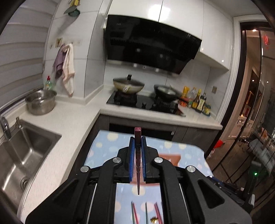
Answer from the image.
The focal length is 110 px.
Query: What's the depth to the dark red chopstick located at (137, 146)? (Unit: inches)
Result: 4.6 inches
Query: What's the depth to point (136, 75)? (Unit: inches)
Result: 49.1 inches
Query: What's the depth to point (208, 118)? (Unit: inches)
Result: 42.7 inches
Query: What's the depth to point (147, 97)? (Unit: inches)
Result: 50.3 inches
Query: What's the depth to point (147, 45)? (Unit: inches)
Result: 35.4 inches
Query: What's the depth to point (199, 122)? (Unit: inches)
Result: 36.6 inches
